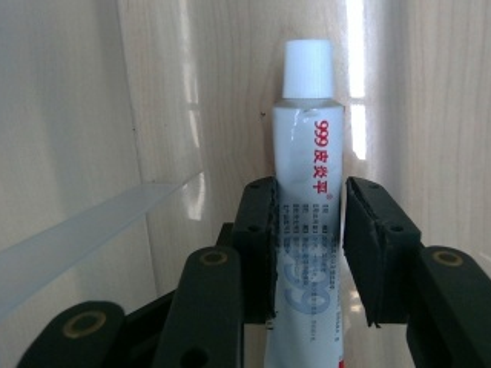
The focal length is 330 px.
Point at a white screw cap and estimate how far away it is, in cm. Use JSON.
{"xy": [307, 65], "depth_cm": 8.6}
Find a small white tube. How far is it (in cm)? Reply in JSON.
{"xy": [304, 335], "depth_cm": 9.7}
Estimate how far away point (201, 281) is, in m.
0.064
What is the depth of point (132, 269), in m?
0.129
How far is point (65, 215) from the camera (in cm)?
12.4
